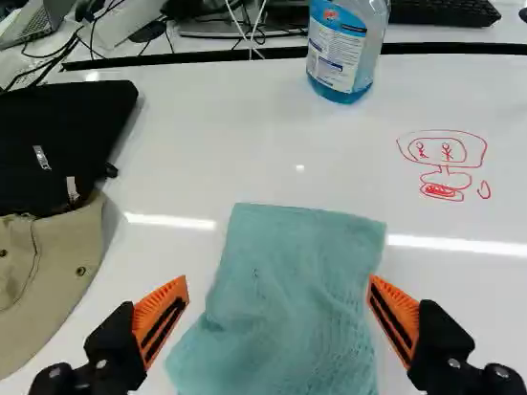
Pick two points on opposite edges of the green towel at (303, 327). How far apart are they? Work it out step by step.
True size ≈ 16.9 cm
Edge pixels: (193, 326), (367, 329)
Size in pixels = √((367 − 193)² + (329 − 326)²) = 174 px
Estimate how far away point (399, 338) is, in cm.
13.4
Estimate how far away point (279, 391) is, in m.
0.20
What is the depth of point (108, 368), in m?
0.10
